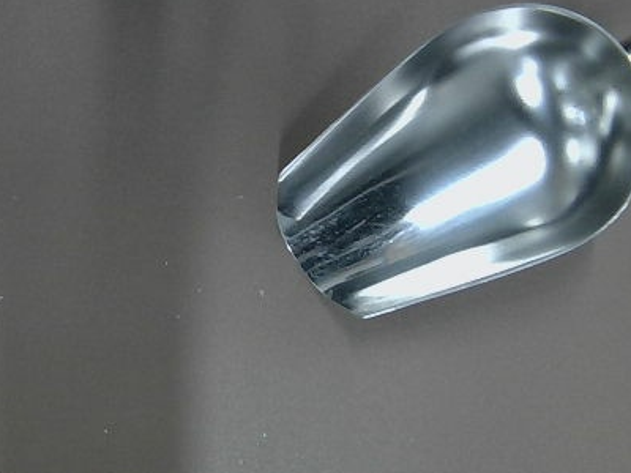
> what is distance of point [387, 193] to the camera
30 cm.
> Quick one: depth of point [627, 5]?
31 cm.
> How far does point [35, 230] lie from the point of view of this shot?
31 cm.
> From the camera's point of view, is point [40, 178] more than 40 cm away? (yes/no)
No.
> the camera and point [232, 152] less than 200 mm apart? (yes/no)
No.
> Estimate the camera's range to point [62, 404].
32 cm.
